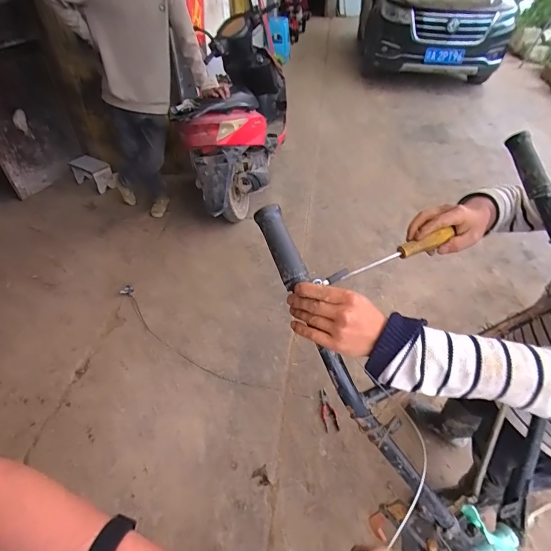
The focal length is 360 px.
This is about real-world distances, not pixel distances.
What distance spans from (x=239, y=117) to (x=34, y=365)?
190.4cm

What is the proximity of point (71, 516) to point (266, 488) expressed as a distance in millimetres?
1153

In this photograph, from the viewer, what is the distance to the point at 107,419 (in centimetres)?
154.0

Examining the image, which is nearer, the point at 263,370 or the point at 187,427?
the point at 187,427

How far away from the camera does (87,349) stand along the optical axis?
5.870 feet

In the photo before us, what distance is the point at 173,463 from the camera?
4.696ft

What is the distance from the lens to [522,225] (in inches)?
29.38

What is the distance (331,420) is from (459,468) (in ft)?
1.711

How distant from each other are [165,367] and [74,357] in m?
0.469

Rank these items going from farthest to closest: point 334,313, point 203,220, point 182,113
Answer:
point 203,220
point 182,113
point 334,313

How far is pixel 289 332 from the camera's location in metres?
1.902

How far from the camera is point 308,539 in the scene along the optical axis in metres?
1.271

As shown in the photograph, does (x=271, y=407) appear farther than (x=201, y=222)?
No

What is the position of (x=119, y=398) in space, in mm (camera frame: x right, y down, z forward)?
(-699, 549, 1602)

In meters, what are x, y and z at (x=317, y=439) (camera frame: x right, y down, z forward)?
(0.176, 0.683, 1.489)

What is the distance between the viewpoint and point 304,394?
5.312 feet

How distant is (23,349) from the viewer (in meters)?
1.745

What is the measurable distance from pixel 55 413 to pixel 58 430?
9.2cm

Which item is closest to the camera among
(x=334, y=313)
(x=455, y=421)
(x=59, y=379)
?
(x=334, y=313)

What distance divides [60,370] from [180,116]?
155.6 cm

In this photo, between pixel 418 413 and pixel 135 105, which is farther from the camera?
pixel 135 105

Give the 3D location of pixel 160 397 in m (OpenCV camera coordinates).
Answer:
(-0.519, 0.548, 1.614)

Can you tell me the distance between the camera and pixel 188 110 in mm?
2149
